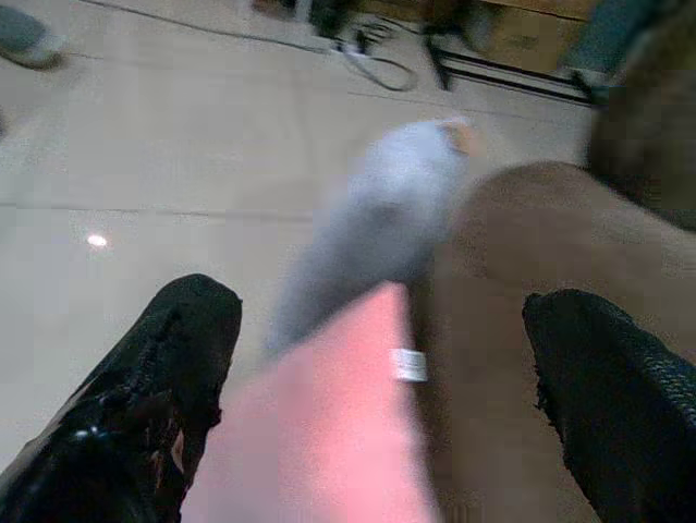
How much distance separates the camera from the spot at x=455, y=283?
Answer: The depth is 37.4 centimeters.
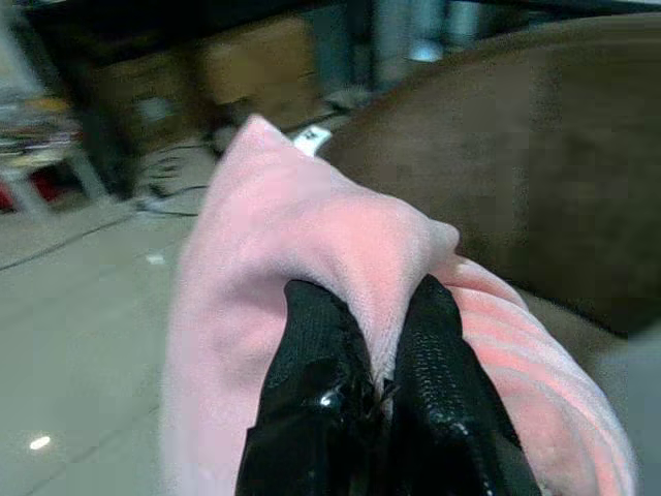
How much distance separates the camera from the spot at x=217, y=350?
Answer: The depth is 12.3 centimeters.
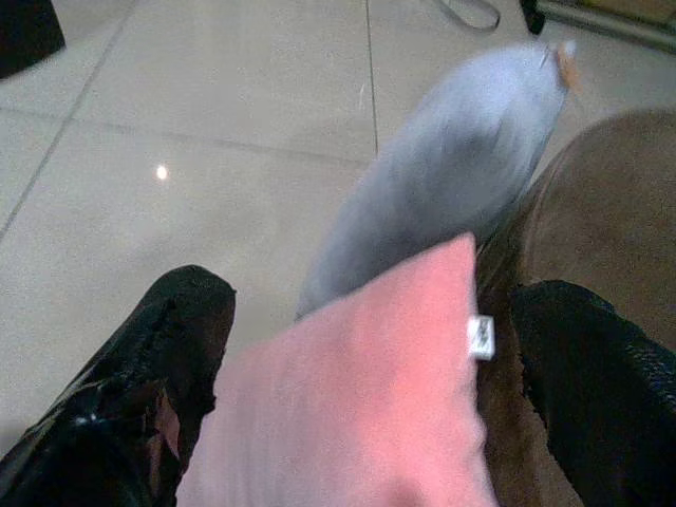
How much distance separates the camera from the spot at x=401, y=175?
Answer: The depth is 37.3 centimeters.
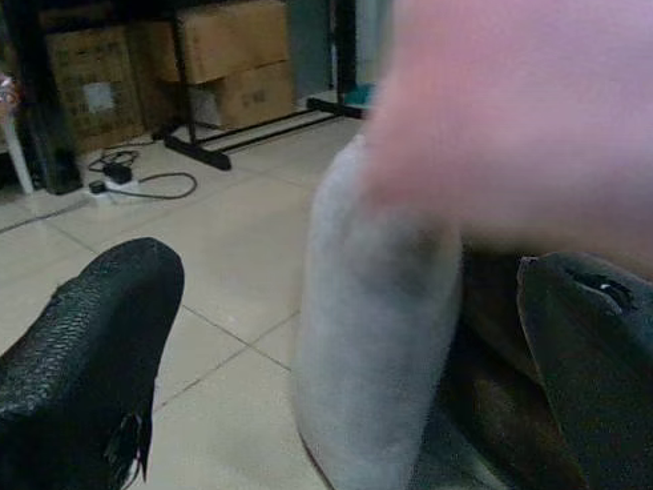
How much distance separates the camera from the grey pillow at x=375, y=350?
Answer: The depth is 54.3 centimeters.
